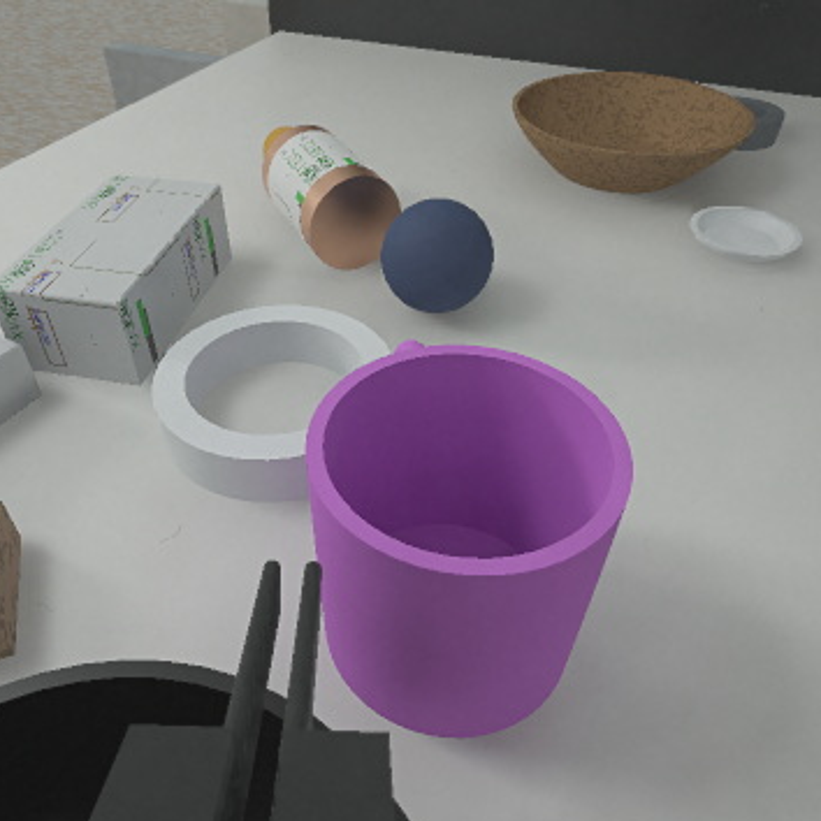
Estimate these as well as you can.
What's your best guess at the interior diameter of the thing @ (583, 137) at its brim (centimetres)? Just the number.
14.7
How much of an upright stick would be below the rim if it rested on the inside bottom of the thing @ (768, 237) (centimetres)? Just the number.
0.7
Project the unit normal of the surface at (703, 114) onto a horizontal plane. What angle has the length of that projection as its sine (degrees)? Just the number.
52
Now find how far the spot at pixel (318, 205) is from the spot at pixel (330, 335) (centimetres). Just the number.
8.7
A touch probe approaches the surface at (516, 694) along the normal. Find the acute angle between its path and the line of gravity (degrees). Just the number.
89
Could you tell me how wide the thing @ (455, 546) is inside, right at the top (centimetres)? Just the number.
7.4
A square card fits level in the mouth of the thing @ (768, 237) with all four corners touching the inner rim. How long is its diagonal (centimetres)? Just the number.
5.3
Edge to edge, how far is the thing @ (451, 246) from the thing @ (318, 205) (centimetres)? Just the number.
2.3
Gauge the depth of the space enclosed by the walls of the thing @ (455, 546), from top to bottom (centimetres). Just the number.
7.9
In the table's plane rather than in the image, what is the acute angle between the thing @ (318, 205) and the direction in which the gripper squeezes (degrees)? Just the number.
65
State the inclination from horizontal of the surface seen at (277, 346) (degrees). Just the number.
90
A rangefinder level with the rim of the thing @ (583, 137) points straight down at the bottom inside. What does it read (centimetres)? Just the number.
3.6
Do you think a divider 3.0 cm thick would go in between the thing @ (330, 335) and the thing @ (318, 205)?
yes
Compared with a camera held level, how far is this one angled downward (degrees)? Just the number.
42
